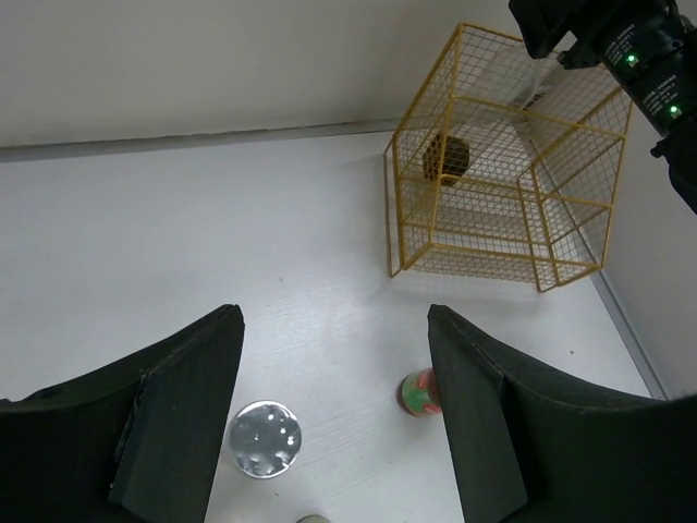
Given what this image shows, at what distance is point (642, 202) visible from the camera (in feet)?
2.316

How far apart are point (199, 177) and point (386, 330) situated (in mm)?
317

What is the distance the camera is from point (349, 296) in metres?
0.558

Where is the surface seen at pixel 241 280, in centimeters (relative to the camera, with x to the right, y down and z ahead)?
(-13.6, 1.6, 52.3)

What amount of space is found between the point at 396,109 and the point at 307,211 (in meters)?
0.255

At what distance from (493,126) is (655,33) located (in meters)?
0.425

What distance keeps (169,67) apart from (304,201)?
0.743 ft

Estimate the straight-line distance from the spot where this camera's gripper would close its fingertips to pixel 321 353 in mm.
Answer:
381

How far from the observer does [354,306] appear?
21.88 inches

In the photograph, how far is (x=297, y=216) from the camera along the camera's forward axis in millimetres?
581

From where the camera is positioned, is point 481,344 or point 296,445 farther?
point 296,445

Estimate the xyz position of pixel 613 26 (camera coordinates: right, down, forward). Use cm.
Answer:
(22.5, -20.7, 36.2)

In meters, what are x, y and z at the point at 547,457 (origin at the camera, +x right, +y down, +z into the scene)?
(0.028, 0.027, 0.061)

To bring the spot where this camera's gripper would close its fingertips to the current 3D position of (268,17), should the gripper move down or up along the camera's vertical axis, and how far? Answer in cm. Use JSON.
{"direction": "up", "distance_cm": 29.3}

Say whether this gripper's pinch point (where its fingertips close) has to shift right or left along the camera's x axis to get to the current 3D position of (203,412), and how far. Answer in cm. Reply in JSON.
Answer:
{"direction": "left", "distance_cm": 3.2}

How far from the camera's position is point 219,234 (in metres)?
0.537

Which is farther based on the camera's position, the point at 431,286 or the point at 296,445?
the point at 431,286

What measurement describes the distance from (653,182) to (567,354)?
32.2 cm

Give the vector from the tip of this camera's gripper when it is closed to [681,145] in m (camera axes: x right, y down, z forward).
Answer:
(0.262, -0.111, 0.178)

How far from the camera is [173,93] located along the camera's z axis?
0.517m

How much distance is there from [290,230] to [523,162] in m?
0.453

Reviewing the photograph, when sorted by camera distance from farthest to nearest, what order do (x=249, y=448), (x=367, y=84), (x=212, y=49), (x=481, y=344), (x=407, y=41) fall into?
(x=367, y=84) > (x=407, y=41) > (x=212, y=49) > (x=249, y=448) > (x=481, y=344)

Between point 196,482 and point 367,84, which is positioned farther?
point 367,84

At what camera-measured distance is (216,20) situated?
1.477ft

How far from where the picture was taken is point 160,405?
3.33 inches

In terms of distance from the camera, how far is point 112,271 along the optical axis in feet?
1.583

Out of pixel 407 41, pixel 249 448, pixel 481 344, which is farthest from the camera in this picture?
pixel 407 41
